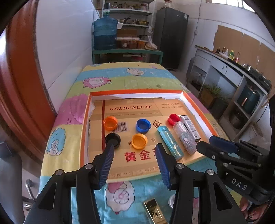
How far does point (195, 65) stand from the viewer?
1.293m

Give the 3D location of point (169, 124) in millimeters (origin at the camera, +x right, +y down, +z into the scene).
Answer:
(83, 15, 251)

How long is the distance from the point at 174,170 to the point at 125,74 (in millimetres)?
462

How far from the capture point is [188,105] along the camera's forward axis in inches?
12.13

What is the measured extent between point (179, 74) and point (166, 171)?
7.901 ft

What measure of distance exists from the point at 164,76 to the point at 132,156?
1.458ft

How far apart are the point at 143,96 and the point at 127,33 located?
44.22 inches

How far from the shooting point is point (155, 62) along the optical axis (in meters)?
2.080

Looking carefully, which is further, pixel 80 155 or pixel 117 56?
pixel 117 56

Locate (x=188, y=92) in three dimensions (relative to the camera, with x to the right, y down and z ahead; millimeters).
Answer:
(221, -107, 399)

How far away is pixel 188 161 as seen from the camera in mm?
186

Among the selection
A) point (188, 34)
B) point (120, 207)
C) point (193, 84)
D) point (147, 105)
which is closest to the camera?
point (120, 207)

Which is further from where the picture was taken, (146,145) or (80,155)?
(146,145)

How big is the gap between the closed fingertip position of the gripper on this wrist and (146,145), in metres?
0.081

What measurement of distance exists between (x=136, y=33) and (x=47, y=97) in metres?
1.257

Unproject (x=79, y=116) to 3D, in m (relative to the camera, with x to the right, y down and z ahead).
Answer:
(-0.144, -0.004, 0.248)

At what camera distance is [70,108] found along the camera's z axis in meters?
0.267

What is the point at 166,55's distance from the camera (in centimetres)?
192.3

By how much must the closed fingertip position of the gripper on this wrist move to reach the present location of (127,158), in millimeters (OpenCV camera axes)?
(-14, 38, 55)

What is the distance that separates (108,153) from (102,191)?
3.78 inches

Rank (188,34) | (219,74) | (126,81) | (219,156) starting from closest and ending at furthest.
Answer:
(219,156), (126,81), (219,74), (188,34)

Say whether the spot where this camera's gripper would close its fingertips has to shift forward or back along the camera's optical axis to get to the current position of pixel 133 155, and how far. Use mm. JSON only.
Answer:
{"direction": "forward", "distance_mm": 60}

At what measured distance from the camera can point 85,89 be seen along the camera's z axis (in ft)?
1.122

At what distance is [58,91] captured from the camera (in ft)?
0.862

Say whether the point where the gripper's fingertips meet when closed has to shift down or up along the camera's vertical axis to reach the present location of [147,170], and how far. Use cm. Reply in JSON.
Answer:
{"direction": "down", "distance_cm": 5.8}

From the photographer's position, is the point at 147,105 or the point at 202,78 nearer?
the point at 147,105

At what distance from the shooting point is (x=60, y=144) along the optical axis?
0.184m
